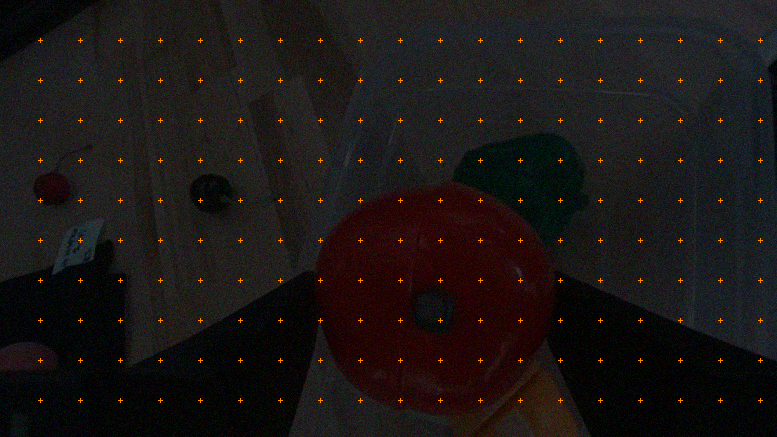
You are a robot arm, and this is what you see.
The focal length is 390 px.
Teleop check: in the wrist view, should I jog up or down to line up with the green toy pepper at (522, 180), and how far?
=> Up by 0.015 m.
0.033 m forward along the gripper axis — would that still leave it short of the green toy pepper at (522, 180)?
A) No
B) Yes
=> B
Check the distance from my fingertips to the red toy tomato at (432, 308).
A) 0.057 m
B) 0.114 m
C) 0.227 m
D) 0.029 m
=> D
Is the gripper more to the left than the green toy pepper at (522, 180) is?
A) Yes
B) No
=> A
